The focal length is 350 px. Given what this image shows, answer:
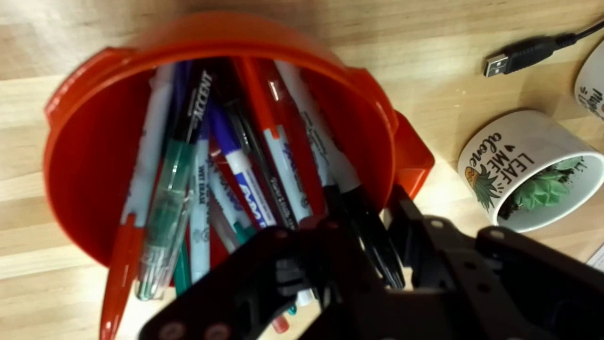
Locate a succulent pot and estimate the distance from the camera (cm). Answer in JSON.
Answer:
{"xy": [514, 151], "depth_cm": 23.1}

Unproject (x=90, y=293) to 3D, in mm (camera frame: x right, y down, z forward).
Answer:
(-183, 106, 300)

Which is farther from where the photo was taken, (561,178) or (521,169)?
(561,178)

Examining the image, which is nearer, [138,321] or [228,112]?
[228,112]

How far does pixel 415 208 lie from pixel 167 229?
0.338 ft

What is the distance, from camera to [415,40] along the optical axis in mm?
200

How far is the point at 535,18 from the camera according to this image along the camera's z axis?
206 millimetres

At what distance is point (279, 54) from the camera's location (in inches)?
3.96

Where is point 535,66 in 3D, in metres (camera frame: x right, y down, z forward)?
(0.156, -0.069, 0.231)

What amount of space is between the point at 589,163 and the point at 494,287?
0.719ft

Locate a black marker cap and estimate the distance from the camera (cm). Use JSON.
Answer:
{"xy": [375, 239], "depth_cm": 14.6}

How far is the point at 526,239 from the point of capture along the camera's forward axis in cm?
11.7

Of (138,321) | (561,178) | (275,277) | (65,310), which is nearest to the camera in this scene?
(275,277)

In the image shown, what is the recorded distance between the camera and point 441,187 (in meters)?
0.302

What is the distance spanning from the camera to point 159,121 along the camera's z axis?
137 mm

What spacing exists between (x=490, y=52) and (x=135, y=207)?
21.9 centimetres

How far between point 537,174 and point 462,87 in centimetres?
8.2

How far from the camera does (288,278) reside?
117 millimetres

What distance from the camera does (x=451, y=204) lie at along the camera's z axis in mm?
322
